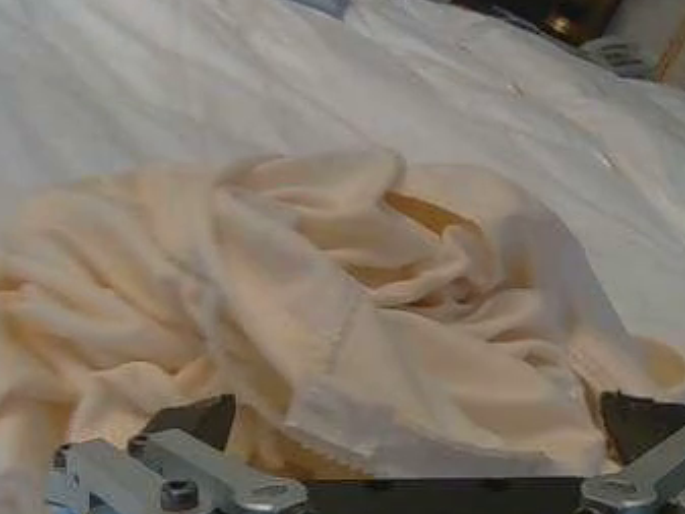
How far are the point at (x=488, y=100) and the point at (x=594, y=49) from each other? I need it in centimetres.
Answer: Roughly 154.5 centimetres.
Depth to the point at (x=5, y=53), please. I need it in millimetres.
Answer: Maybe 503 millimetres.
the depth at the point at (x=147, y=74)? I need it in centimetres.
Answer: About 57.9 centimetres.
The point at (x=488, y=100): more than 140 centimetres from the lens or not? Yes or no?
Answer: No
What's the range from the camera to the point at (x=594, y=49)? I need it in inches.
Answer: The depth is 94.4 inches.
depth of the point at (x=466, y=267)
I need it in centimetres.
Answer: Approximately 33.7 centimetres.
